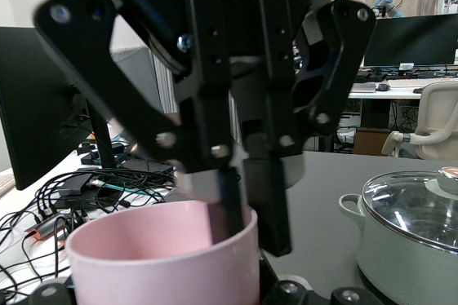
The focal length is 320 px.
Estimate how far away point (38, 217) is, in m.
0.755
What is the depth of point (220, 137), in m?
0.118
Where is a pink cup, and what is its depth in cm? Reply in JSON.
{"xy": [153, 280], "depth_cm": 9.8}
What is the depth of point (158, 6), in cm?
11.2
